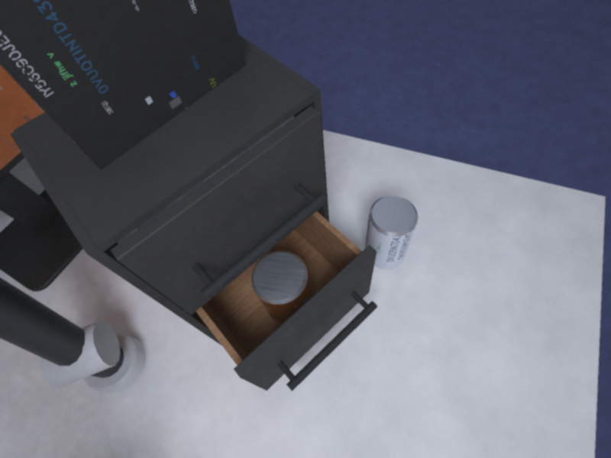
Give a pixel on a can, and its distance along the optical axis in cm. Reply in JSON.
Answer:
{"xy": [281, 284], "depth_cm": 45.8}

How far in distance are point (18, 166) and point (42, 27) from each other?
2.365 ft

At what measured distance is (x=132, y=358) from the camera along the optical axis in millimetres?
516

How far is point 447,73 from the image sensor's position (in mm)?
1746

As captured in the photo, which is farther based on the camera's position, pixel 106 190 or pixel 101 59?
pixel 106 190

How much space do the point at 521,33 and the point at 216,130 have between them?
2.14 metres

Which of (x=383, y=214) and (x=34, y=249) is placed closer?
(x=383, y=214)

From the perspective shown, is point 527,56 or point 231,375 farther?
point 527,56

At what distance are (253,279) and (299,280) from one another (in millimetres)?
59

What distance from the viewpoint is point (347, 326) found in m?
0.46

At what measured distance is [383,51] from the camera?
6.133 ft

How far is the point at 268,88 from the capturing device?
0.33 m

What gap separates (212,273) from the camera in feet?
1.22

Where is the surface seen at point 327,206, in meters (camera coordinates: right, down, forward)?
(0.029, -0.030, 0.487)

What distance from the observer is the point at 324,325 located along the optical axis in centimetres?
49.1

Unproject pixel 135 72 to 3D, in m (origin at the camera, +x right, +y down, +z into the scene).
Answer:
(-0.128, -0.118, 0.271)

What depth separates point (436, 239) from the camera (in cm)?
60.0

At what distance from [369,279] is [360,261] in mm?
86
